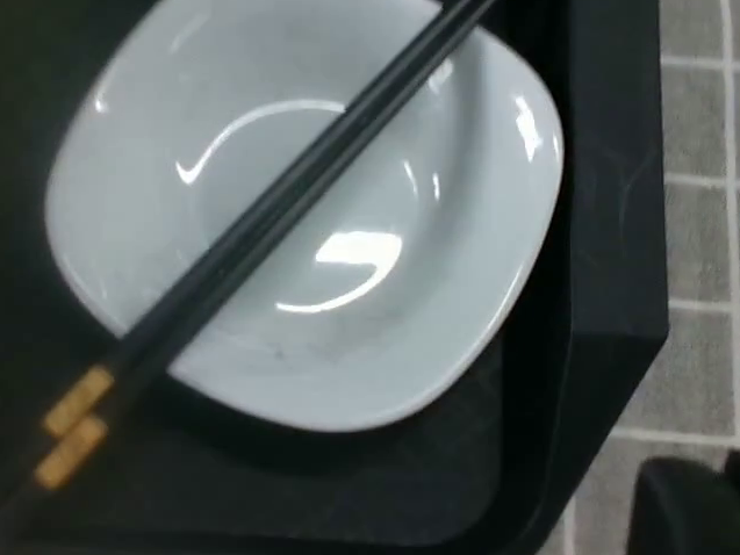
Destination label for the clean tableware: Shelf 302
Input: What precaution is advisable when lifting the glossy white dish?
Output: Grip the rim gently
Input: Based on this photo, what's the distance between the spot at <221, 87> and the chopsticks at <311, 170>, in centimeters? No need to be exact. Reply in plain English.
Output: Measured point to point, the spot at <221, 87> and the chopsticks at <311, 170> are 5 cm apart.
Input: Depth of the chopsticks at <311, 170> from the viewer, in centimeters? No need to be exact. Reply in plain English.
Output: The camera depth at the chopsticks at <311, 170> is 27 cm.
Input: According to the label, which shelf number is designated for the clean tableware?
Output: Shelf 302
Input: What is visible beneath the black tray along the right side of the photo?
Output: Grey fabric with white grid lines
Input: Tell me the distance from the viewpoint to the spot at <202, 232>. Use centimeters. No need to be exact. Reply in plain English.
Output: From the viewpoint of this photo, the spot at <202, 232> is 29 cm away.
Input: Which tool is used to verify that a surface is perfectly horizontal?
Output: A spirit level
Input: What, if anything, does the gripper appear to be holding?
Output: The gripper does not appear to be holding anything.
